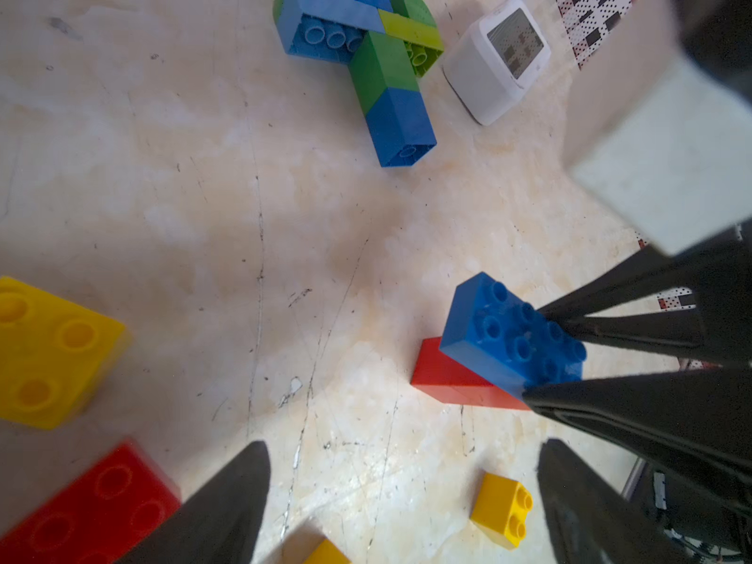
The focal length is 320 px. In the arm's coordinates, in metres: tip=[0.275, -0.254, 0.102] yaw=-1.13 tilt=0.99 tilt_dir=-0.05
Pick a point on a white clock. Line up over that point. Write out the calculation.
White clock: at (497, 59)
Going straight down, the gripper lands at: (302, 436)
Gap right in the picture ≈ 0.122 m
Gap up in the picture ≈ 0.282 m
Picture right, in the arm's axes = (cos(yaw), sin(yaw)) = (cos(-1.13), sin(-1.13)) = (0.427, -0.904)
Picture up, in the arm's axes = (-sin(yaw), cos(yaw)) = (0.904, 0.427)
Move = gap right * picture right + gap up * picture up = 0.122 * (0.427, -0.904) + 0.282 * (0.904, 0.427) = (0.307, 0.010) m
New position = tip + move = (0.275, -0.254) + (0.307, 0.010) = (0.582, -0.244) m
Length of the move = sqrt(0.307^2 + 0.010^2) = 0.307 m
Lined up already (within 0.02 m)? 0.307 >= 0.02, so no
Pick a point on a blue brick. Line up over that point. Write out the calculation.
Blue brick: at (500, 339)
Going straight down, the gripper lands at: (302, 436)
Gap right in the picture ≈ 0.043 m
Gap up in the picture ≈ 0.036 m
Picture right, in the arm's axes = (cos(yaw), sin(yaw)) = (cos(-1.13), sin(-1.13)) = (0.427, -0.904)
Picture up, in the arm's axes = (-sin(yaw), cos(yaw)) = (0.904, 0.427)
Move = gap right * picture right + gap up * picture up = 0.043 * (0.427, -0.904) + 0.036 * (0.904, 0.427) = (0.051, -0.024) m
New position = tip + move = (0.275, -0.254) + (0.051, -0.024) = (0.326, -0.278) m
Length of the move = sqrt(0.051^2 + (-0.024)^2) = 0.056 m
Lined up already (within 0.02 m)? 0.056 >= 0.02, so no
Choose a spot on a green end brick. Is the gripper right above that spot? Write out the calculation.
Green end brick: at (378, 67)
Going straight down, the gripper lands at: (302, 436)
Gap right in the picture ≈ 0.013 m
Gap up in the picture ≈ 0.214 m
Picture right, in the arm's axes = (cos(yaw), sin(yaw)) = (cos(-1.13), sin(-1.13)) = (0.427, -0.904)
Picture up, in the arm's axes = (-sin(yaw), cos(yaw)) = (0.904, 0.427)
Move = gap right * picture right + gap up * picture up = 0.013 * (0.427, -0.904) + 0.214 * (0.904, 0.427) = (0.199, 0.080) m
New position = tip + move = (0.275, -0.254) + (0.199, 0.080) = (0.474, -0.174) m
Length of the move = sqrt(0.199^2 + 0.080^2) = 0.214 m
Lined up (within 0.02 m)? 0.214 >= 0.02, so no
